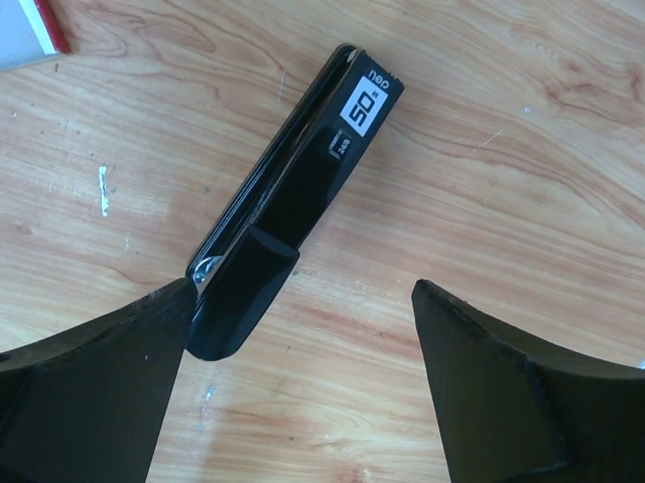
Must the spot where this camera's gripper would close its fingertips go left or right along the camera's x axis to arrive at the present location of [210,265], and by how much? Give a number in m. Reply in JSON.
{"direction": "left", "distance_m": 0.051}

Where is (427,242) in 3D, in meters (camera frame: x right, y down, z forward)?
(0.063, 0.002, 0.227)

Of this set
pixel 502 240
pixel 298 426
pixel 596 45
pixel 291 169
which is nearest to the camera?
pixel 291 169

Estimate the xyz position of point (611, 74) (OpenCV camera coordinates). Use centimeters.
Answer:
(14.9, -8.4, 19.8)

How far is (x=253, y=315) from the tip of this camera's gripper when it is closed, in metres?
0.032

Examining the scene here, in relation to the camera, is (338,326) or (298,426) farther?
(298,426)

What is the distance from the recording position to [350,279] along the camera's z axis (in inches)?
9.11

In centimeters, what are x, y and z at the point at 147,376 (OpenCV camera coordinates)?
(-4.9, 3.9, 11.0)

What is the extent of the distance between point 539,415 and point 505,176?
175 millimetres

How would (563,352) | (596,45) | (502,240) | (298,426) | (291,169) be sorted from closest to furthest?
(563,352), (291,169), (596,45), (502,240), (298,426)

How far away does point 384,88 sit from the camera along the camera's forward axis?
157 mm

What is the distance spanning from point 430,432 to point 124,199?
265 millimetres

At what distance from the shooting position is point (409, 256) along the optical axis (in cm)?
22.9

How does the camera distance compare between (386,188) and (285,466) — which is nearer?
(386,188)

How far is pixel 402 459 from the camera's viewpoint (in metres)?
0.303

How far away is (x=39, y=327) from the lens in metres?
0.223

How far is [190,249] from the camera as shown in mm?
213

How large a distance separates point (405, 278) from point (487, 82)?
0.375 ft

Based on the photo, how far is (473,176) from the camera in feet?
0.699

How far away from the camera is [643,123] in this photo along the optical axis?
8.31 inches

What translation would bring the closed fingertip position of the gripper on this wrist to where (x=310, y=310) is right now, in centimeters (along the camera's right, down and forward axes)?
(0.1, 2.4, 8.8)

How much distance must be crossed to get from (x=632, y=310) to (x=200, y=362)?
0.291 meters

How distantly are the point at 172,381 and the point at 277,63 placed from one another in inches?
5.56

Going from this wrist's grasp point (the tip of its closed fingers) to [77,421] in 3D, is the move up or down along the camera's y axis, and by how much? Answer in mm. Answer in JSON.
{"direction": "down", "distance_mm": 17}

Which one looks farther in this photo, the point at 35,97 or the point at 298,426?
the point at 298,426

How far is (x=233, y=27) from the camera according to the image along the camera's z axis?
172 millimetres

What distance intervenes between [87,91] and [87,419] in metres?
0.152
